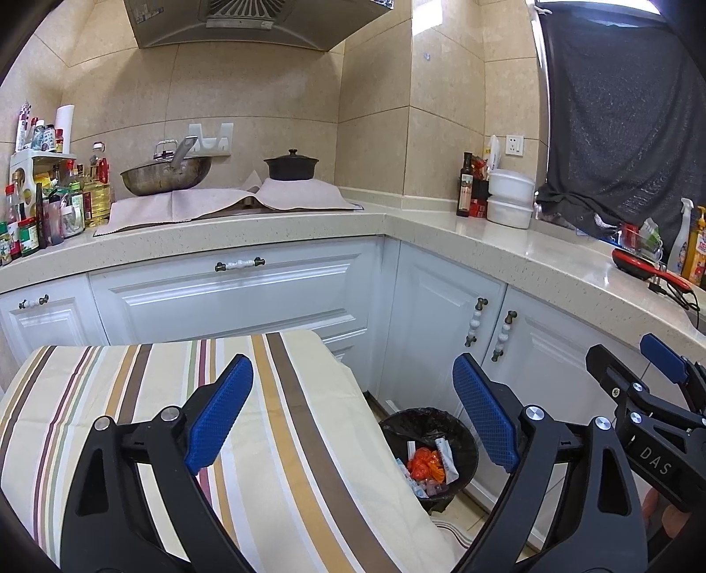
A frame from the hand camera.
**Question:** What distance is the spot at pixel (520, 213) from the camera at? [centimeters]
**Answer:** Approximately 78.2 centimeters.

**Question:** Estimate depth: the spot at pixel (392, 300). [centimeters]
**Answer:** Approximately 81.5 centimeters.

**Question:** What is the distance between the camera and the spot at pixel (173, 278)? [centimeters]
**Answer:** Approximately 51.3 centimeters.

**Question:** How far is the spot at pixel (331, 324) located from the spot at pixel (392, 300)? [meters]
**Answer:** Approximately 0.197 meters.

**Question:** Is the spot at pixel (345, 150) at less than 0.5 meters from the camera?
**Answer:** Nope.

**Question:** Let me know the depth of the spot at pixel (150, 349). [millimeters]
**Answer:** Approximately 429 millimeters.

